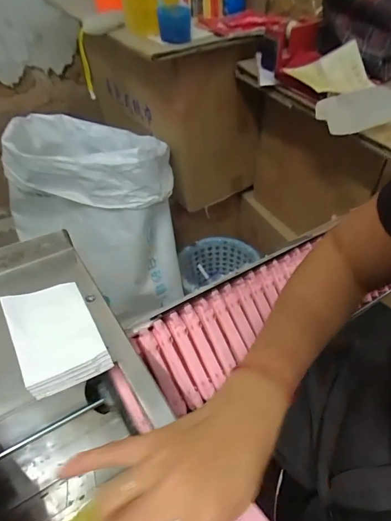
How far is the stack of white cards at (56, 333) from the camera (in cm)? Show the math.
Edge pixels: (40, 290), (72, 386)
Physical size ~ 9.3 cm
Size in the image = sqrt((72 - 40)**2 + (386 - 290)**2) = 101 px
Focal length ~ 350 px
Distance = focal length * physical size / size in the image = 350 * 9.3 / 101 = 32.2 cm
